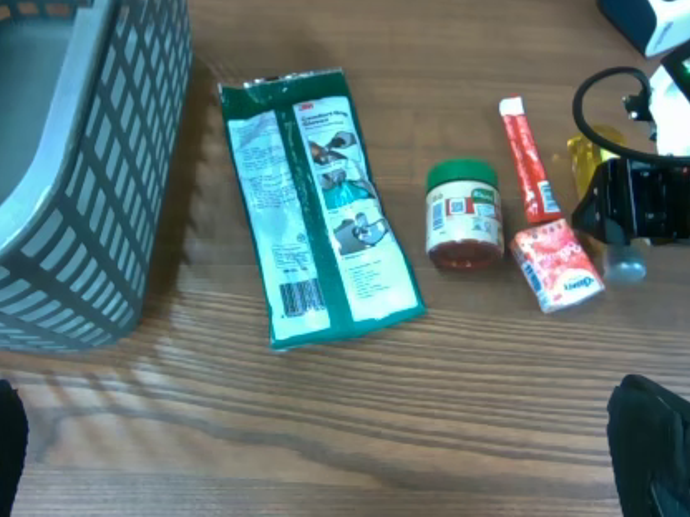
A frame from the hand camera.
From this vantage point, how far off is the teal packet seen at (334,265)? About 19.2 inches.
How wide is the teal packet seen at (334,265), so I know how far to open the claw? About 4.8 inches.
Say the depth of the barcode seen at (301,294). About 18.7 inches.
